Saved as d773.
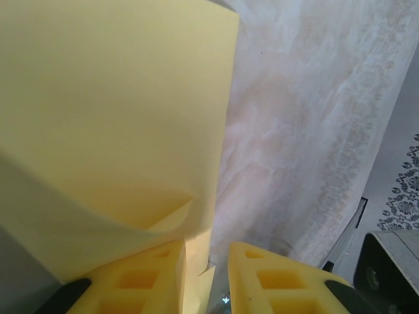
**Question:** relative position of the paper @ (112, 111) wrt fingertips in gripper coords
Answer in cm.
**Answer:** 2.2 left / 5.6 up / 1.3 back

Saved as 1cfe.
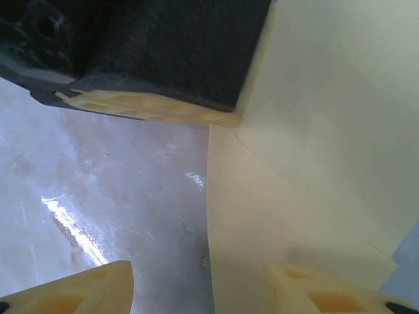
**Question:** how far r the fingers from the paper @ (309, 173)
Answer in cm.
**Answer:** 6.7

